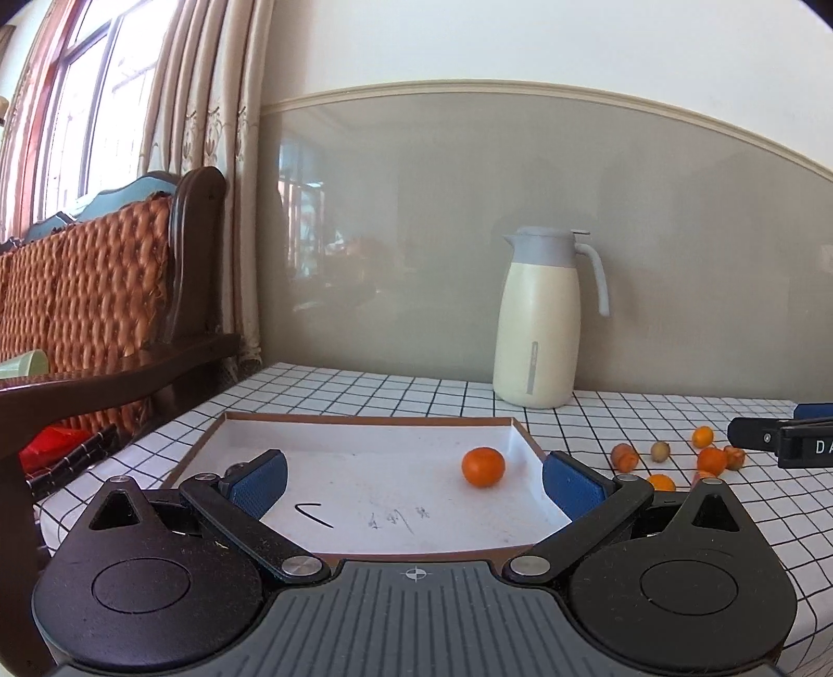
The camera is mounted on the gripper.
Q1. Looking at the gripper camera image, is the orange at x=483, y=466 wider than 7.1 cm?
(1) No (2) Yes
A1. 1

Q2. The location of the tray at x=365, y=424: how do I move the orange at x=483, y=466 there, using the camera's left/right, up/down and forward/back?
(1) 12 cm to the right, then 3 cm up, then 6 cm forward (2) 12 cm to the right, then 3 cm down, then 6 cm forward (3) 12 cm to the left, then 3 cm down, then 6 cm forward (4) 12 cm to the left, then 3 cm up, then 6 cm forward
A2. 4

